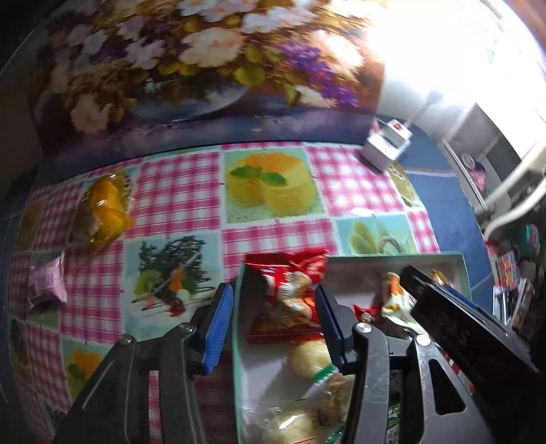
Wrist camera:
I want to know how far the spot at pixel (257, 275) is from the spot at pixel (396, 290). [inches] 5.1 in.
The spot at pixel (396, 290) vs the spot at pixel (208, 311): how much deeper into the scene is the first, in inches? 3.1 in.
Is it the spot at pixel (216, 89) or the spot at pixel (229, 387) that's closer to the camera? The spot at pixel (229, 387).
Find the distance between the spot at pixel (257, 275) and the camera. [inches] 6.5 in.
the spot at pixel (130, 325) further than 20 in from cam No.
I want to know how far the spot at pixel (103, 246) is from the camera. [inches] 7.4 in.
